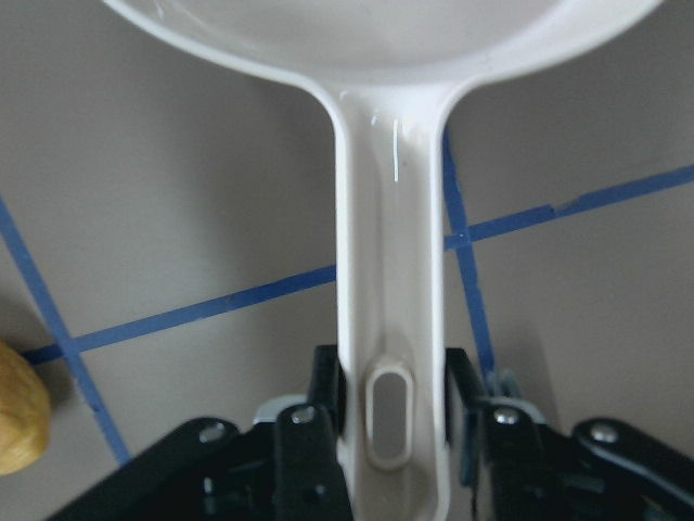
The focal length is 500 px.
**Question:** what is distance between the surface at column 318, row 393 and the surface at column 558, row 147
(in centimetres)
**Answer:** approximately 21.9cm

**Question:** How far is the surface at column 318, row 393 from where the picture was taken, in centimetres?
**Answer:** approximately 12.2cm

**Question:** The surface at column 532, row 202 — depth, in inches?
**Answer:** approximately 11.1in

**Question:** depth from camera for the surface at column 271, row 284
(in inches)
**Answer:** approximately 11.1in

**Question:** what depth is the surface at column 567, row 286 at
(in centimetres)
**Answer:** approximately 29.6cm

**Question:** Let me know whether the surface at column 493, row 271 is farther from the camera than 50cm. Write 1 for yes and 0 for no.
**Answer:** 0

